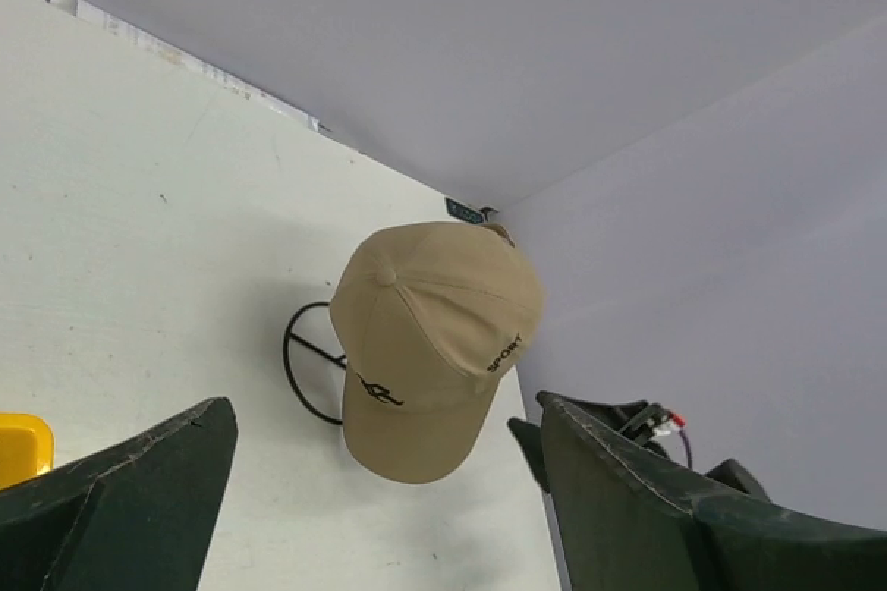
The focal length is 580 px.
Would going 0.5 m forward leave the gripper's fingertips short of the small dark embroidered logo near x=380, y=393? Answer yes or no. No.
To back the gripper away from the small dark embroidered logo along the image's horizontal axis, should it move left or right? Right.
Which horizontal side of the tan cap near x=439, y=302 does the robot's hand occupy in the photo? Left.
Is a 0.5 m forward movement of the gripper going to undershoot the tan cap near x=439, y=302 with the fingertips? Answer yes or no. No.
